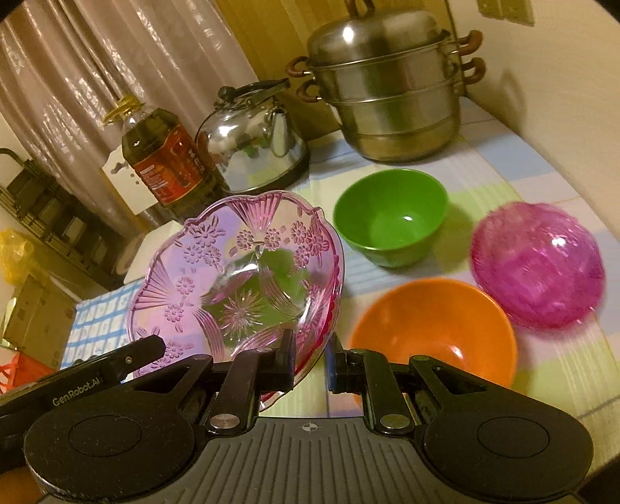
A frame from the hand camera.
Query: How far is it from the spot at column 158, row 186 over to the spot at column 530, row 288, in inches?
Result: around 28 inches
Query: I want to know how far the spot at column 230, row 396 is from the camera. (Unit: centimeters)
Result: around 7 centimeters
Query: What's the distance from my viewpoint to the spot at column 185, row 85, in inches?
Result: around 49 inches
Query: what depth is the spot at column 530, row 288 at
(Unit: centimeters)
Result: around 28 centimeters
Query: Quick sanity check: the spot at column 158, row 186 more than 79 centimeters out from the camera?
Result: no
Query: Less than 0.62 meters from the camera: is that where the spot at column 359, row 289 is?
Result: yes
